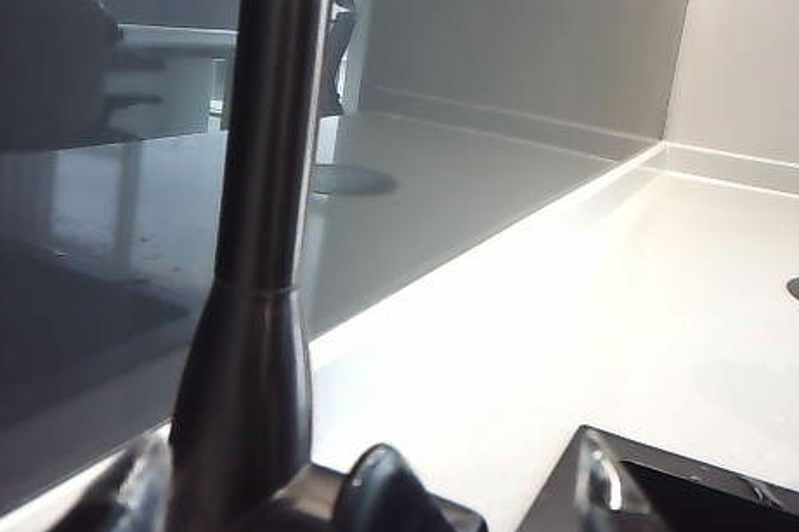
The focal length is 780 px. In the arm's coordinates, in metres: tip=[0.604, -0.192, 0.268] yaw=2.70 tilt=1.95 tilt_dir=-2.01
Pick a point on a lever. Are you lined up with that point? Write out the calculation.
Lever: pixel (401, 522)
Spot straight below the gripper: below the image
Gap right in the image ≈ 0.002 m
Gap up in the image ≈ 0.047 m
Image right, in the arm's axes = (cos(yaw), sin(yaw)) = (cos(2.70), sin(2.70)) = (-0.904, 0.427)
Image up, in the arm's axes = (-sin(yaw), cos(yaw)) = (-0.427, -0.904)
Move = gap right · image right + gap up · image up = 0.002 · (-0.904, 0.427) + 0.047 · (-0.427, -0.904) = (-0.022, -0.042) m
New position = tip + move = (0.604, -0.192) + (-0.022, -0.042) = (0.582, -0.234) m
Distance to move = √((-0.022)² + (-0.042)²) = 0.047 m
Lined up (within 0.02 m)? 0.047 ≥ 0.02, so no
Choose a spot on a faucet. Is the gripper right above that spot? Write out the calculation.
Faucet: pixel (269, 132)
Spot straight below the gripper: below the image
Gap right in the image ≈ -0.037 m
Gap up in the image ≈ 0.105 m
Image right, in the arm's axes = (cos(yaw), sin(yaw)) = (cos(2.70), sin(2.70)) = (-0.904, 0.427)
Image up, in the arm's axes = (-sin(yaw), cos(yaw)) = (-0.427, -0.904)
Move = gap right · image right + gap up · image up = -0.037 · (-0.904, 0.427) + 0.105 · (-0.427, -0.904) = (-0.011, -0.111) m
New position = tip + move = (0.604, -0.192) + (-0.011, -0.111) = (0.593, -0.303) m
Distance to move = √((-0.011)² + (-0.111)²) = 0.112 m
Lined up (within 0.02 m)? 0.112 ≥ 0.02, so no
